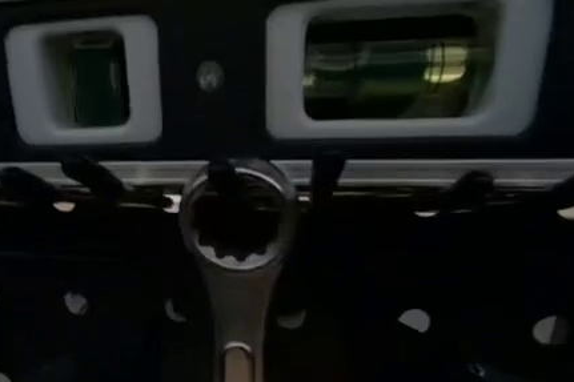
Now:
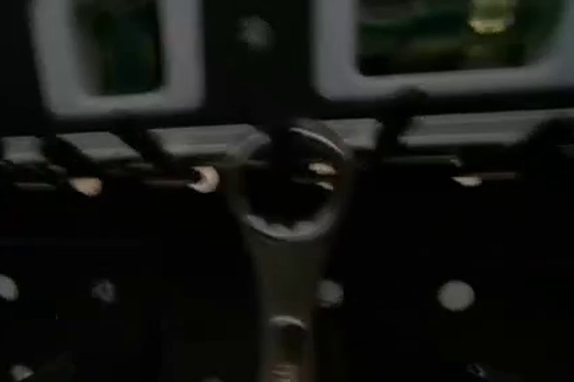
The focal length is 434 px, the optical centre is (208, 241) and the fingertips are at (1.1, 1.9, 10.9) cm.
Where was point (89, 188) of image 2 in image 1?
[64, 206]
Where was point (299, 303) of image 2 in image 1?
[249, 328]
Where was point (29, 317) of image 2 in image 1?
[11, 323]
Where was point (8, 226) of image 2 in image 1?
out of view
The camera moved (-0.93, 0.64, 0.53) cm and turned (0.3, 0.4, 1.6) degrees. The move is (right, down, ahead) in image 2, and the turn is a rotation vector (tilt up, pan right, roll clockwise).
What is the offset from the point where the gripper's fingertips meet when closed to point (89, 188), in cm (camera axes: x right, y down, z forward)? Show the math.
In image 1: (64, 206)
Lens distortion: small
With the camera's turn undone = (64, 206) rotated by (-0.3, -0.4, -1.6) degrees = (60, 212)
Parallax in x = 60 - 89 = -29 px
Pixels from centre = 60 - 208 = -148 px
Depth = (focal length * move right - pixels from centre * move ahead) / parallax = (434 * (-0.93) - (-148) * 0.53) / (-29) = (-403.62 - (-78.44)) / (-29) = -325.18 / (-29) = 11.2 cm
Right of the camera = (x - centre x) * depth / focal length = (89 - 208) * 11.2 / 434 = -3.1 cm
Down from the camera = (y - centre y) * depth / focal length = (188 - 241) * 11.2 / 434 = -1.4 cm
Offset = (right, down, depth) - fingertips = (-3.1, -1.4, 11.2) - (1.1, 1.9, 10.9) = (-4.2, -3.3, 0.3) cm
If I closed now, would that point be between the fingertips? no
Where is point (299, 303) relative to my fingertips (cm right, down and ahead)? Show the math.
In image 1: (249, 328)
Lens distortion: small
With the camera's turn undone = (249, 328) rotated by (-0.3, -0.4, -1.6) degrees = (248, 329)
Parallax in x = 248 - 299 = -51 px
Pixels from centre = 248 - 208 = 40 px
Depth = (focal length * move right - pixels from centre * move ahead) / parallax = (434 * (-0.93) - 40 * 0.53) / (-51) = (-403.62 - 21.2) / (-51) = -424.82 / (-51) = 8.3 cm
Right of the camera = (x - centre x) * depth / focal length = (299 - 208) * 8.3 / 434 = 1.7 cm
Down from the camera = (y - centre y) * depth / focal length = (303 - 241) * 8.3 / 434 = 1.2 cm
Offset = (right, down, depth) - fingertips = (1.7, 1.2, 8.3) - (1.1, 1.9, 10.9) = (0.6, -0.7, -2.6) cm
If I closed now, would that point be between the fingertips? maybe
